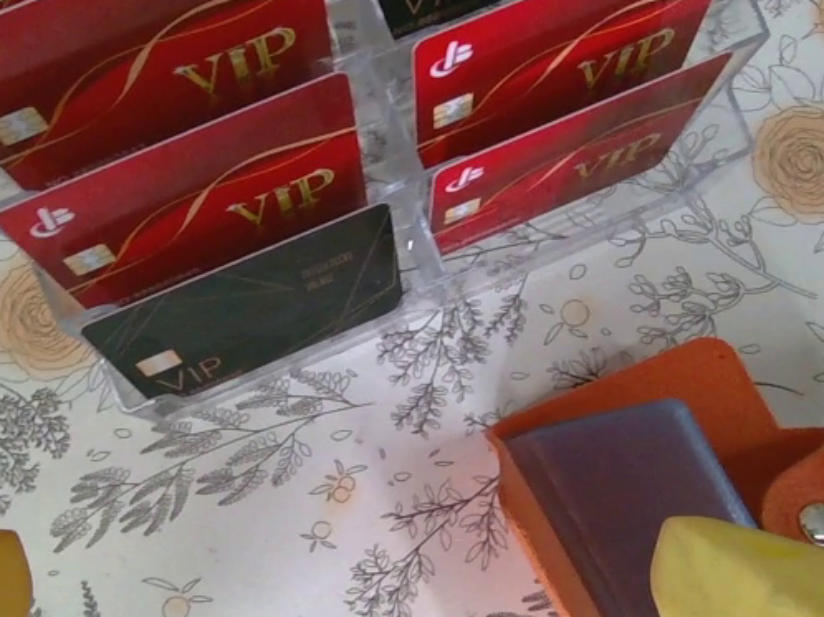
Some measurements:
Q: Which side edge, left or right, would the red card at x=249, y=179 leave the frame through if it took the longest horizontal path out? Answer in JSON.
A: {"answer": "right"}
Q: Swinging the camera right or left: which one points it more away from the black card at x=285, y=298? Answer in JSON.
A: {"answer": "right"}
